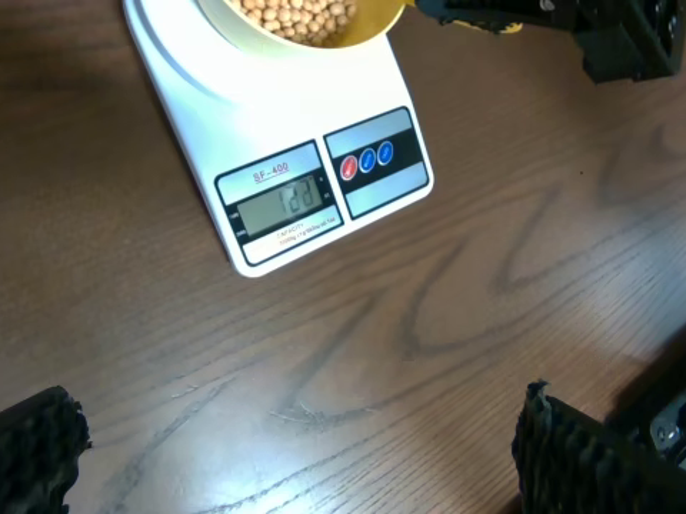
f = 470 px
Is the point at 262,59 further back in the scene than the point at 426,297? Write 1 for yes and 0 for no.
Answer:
0
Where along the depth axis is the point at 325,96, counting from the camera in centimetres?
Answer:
28.1 centimetres from the camera.
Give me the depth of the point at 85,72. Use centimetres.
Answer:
Its depth is about 24.2 centimetres.
